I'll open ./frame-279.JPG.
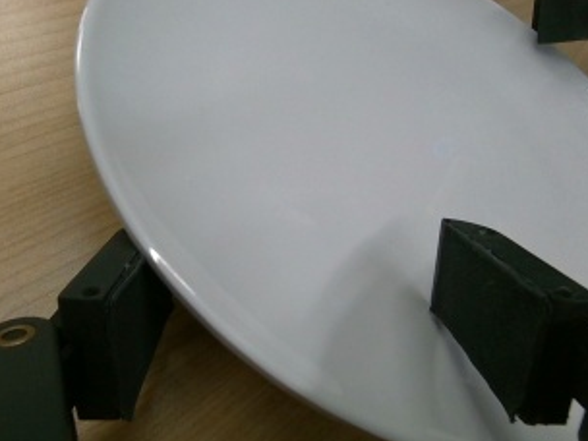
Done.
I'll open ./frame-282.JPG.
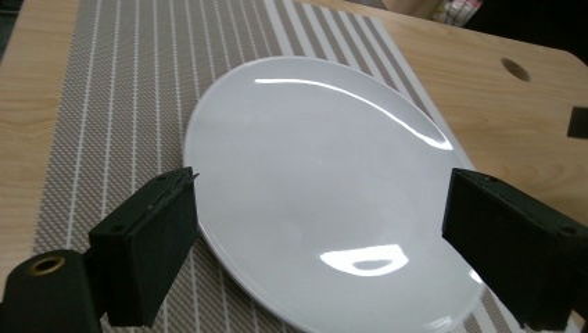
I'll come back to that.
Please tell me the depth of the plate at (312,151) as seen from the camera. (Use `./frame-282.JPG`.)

around 8.1 in

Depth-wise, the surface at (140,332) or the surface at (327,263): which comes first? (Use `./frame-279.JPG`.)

the surface at (140,332)

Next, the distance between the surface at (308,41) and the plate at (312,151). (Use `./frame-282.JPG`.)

around 5.3 in

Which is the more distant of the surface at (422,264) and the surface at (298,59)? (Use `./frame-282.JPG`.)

the surface at (298,59)

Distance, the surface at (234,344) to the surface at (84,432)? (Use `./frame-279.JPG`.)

around 1.7 in

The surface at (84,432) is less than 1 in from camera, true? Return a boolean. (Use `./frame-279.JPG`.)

false

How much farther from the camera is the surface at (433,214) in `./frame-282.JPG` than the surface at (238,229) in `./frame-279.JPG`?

4.8 in

